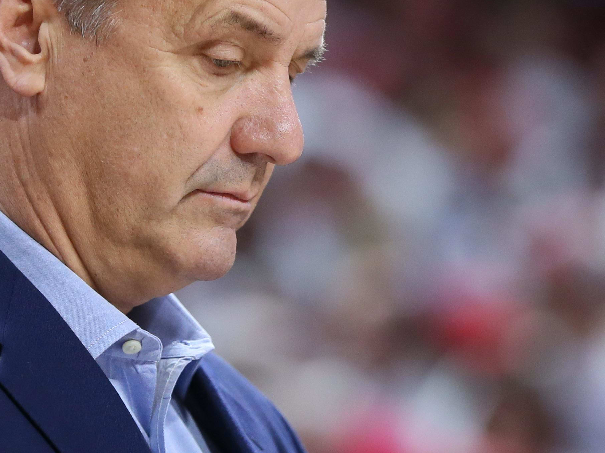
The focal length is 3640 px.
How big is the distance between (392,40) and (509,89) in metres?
0.75

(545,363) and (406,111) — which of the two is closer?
(545,363)

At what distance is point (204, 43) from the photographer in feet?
7.89

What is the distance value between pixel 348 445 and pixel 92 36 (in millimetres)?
5042

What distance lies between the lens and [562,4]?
619 inches

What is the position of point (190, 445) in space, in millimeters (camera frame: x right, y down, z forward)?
(-80, 157, 2612)

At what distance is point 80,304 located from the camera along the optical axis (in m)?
2.45

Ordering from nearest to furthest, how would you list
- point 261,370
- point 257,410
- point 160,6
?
point 160,6 → point 257,410 → point 261,370

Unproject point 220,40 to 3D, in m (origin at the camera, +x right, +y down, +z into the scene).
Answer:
(-0.05, -0.12, 2.40)

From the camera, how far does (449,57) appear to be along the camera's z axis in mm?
14033

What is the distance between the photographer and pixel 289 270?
10.6 meters

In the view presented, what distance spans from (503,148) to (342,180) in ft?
5.12

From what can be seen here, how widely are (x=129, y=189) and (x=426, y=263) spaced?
28.0 ft

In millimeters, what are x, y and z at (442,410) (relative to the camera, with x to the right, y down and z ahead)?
(335, 440, 8713)

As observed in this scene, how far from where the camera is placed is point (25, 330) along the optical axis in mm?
2321

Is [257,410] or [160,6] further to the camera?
[257,410]

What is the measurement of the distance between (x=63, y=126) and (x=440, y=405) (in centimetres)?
637

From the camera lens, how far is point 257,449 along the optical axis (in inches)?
106

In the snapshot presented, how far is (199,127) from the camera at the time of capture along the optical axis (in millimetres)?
2396

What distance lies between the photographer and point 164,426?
8.40 ft

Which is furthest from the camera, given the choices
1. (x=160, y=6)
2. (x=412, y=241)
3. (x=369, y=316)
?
(x=412, y=241)

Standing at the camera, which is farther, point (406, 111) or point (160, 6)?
point (406, 111)

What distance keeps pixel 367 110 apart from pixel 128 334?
998 centimetres
